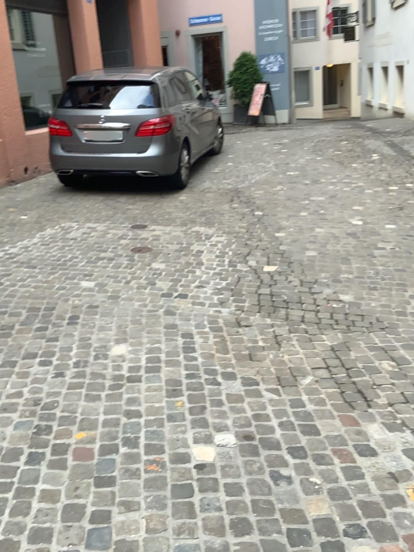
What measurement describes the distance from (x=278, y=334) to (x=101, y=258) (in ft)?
6.31

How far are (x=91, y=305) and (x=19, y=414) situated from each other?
134 centimetres

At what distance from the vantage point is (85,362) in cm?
329

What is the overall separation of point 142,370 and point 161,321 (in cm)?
66

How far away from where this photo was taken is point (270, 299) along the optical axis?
13.8ft

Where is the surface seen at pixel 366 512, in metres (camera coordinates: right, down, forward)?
(0.60, 0.89, 2.27)

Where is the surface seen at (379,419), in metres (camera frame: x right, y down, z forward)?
(0.82, 0.68, 2.86)

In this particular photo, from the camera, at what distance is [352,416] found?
2.87 meters

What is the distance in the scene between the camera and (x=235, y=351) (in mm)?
3469

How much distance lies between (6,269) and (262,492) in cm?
311

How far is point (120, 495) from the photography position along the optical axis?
2.30 metres

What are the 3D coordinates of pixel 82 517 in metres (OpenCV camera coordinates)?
(-0.46, 0.88, 2.20)

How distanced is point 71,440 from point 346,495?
1.18m

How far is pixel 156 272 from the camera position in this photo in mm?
4676

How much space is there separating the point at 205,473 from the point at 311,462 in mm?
457

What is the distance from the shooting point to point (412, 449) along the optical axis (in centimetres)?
265

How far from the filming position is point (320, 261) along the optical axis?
193 inches

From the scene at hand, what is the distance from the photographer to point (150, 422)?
2761 mm
